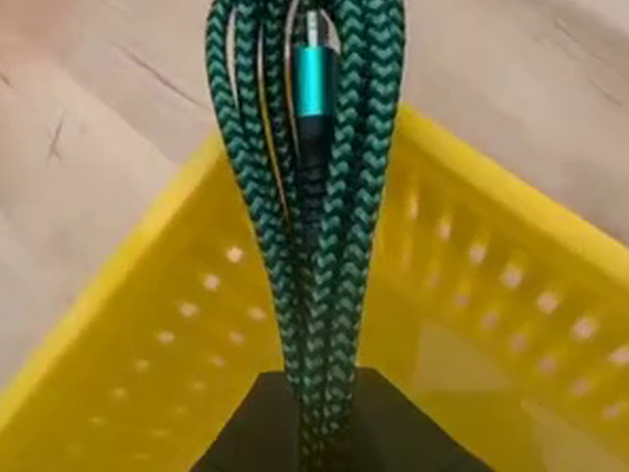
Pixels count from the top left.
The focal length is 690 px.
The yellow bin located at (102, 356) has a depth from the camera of 12 cm.
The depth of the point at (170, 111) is 20 cm.
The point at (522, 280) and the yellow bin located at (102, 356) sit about 7 cm from each other.
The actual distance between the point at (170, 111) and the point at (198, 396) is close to 9 cm.
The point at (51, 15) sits 22 cm from the camera.
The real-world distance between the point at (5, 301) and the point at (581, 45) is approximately 17 cm.
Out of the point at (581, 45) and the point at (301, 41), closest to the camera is the point at (301, 41).
